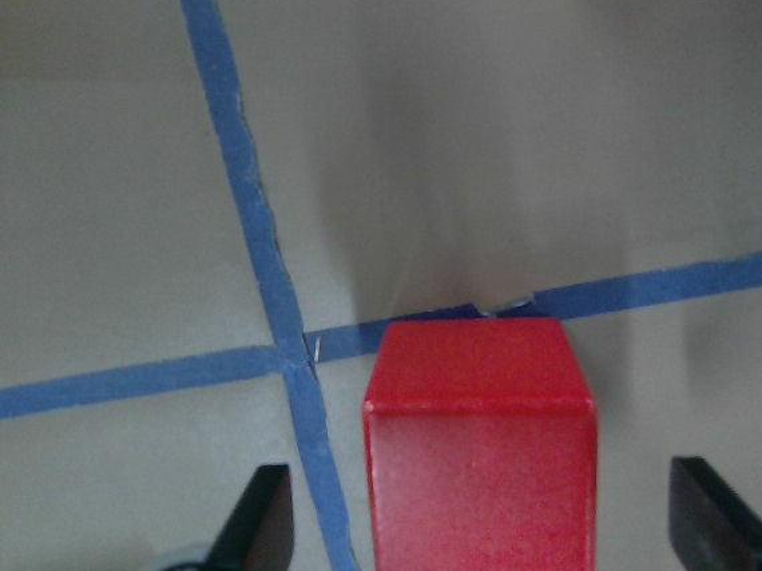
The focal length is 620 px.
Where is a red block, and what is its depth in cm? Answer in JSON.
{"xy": [479, 413], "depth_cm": 13.0}
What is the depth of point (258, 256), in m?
0.175
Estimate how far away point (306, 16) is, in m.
0.159
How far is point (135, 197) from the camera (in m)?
0.173
